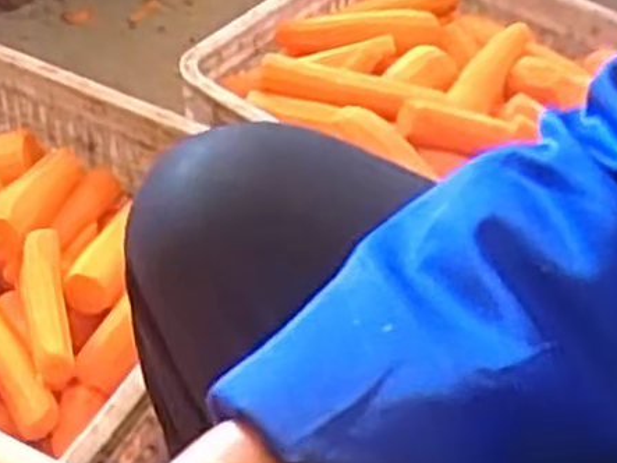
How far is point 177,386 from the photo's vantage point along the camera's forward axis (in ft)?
1.612

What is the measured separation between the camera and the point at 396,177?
0.495 m

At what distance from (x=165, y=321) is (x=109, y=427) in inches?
7.46

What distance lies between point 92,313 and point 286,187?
1.213 feet

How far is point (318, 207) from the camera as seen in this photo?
488 millimetres

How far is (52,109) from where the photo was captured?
90.7cm

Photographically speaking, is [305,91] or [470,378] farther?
[305,91]

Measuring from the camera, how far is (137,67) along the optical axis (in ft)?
4.438

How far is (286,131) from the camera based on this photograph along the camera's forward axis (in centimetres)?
48.8

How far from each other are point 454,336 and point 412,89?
1.932 feet

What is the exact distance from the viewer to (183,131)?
33.38 inches

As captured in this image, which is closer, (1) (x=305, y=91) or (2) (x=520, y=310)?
(2) (x=520, y=310)

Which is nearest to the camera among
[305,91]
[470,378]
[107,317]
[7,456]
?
[470,378]

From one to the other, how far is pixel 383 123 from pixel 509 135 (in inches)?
3.85

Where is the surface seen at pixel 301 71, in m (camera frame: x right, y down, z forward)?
(-0.008, -0.139, 0.902)

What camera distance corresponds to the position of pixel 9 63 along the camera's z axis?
892 mm

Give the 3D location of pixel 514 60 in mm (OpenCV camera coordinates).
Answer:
(178, -153, 958)

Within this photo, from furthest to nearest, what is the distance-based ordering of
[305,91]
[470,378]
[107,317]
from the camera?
[305,91] > [107,317] > [470,378]

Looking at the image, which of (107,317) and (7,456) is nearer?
(7,456)

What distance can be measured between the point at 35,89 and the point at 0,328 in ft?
0.774

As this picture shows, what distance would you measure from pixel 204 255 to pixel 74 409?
34.2cm

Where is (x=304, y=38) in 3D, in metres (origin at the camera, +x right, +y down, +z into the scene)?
(-0.005, -0.180, 0.969)

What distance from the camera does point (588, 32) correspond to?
40.09 inches
